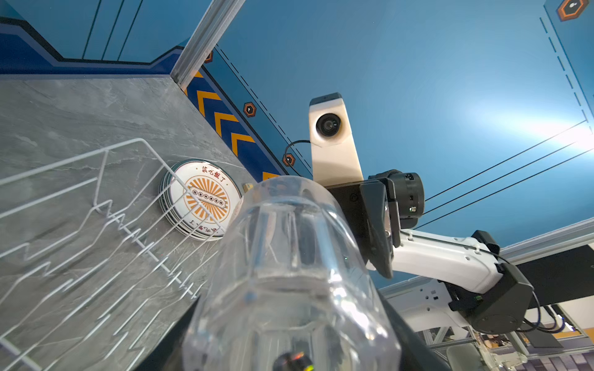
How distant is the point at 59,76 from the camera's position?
38.4 centimetres

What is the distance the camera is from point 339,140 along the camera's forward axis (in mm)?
187

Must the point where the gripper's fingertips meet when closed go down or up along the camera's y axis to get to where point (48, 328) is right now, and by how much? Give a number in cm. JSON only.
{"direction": "down", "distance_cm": 10.7}

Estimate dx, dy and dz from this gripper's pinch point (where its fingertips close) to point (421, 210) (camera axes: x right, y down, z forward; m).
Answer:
(0.160, -0.019, 0.156)

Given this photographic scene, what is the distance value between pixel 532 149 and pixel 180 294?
2.812 ft

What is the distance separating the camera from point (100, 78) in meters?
0.44

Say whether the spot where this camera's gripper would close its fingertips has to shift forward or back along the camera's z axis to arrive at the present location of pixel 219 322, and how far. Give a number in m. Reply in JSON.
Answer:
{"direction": "back", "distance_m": 0.027}

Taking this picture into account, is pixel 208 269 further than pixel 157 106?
No

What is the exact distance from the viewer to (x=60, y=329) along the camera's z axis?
0.24 metres

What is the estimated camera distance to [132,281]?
0.32 metres

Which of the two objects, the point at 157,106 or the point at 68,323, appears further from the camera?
the point at 157,106

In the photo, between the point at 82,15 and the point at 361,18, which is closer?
the point at 82,15

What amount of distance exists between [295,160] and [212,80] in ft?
1.17

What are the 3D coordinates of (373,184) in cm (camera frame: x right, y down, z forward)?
(7.2, 0.2, 17.9)

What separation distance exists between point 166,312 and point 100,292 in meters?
0.09

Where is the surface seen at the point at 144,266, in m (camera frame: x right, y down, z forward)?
(-0.235, 0.129, 0.338)

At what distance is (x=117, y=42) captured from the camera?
0.44 meters

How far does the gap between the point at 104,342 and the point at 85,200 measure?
193mm

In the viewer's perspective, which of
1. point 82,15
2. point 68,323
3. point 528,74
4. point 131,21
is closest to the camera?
point 68,323

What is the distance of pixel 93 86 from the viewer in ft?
1.39

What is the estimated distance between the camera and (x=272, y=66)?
1.981ft

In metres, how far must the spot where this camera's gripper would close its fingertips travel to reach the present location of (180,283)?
0.35

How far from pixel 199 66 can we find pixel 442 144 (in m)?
0.75

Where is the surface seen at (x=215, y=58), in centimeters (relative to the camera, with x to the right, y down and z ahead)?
(-22.6, -35.1, 63.3)

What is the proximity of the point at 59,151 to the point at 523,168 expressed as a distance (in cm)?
100.1

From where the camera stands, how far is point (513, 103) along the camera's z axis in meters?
0.50

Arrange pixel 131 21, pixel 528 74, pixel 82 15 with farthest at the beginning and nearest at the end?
pixel 528 74, pixel 131 21, pixel 82 15
